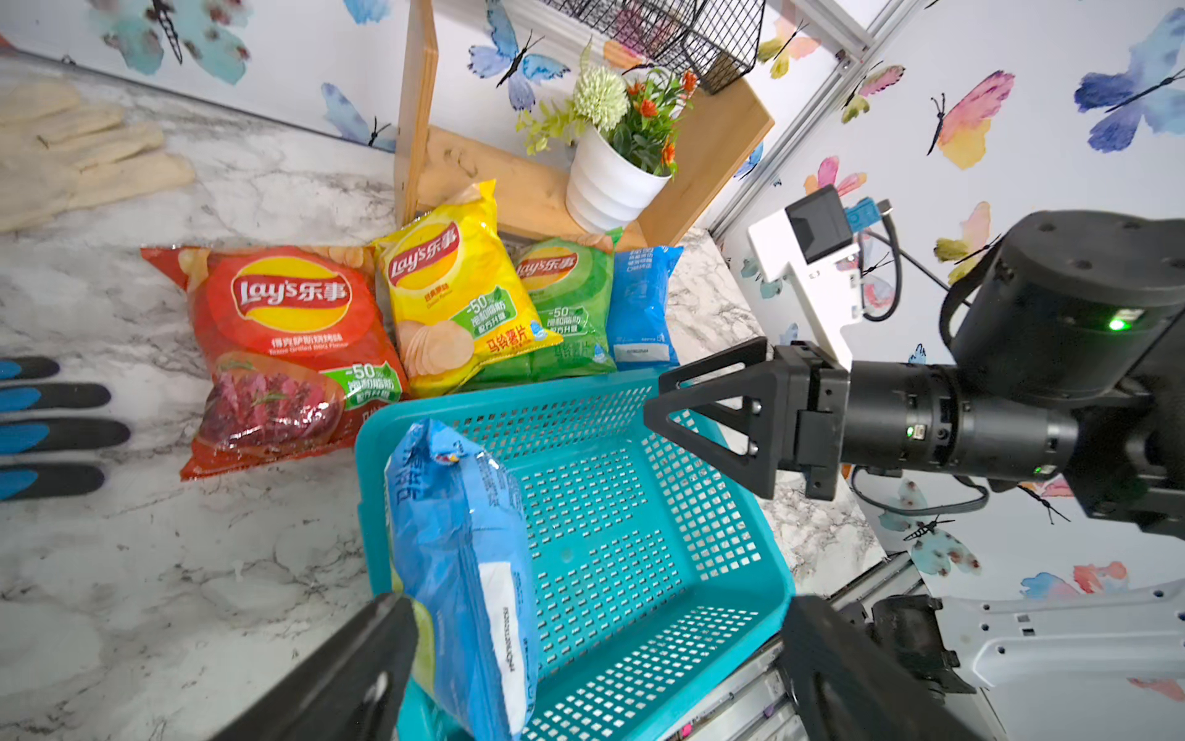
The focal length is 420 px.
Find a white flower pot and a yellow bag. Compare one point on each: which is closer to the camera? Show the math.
White flower pot: pixel (611, 189), depth ≈ 51.9 cm
Yellow bag: pixel (466, 317), depth ≈ 38.6 cm
Depths: 38.6 < 51.9
Closer: yellow bag
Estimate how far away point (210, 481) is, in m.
0.31
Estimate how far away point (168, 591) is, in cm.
27.6
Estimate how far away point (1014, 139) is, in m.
0.61
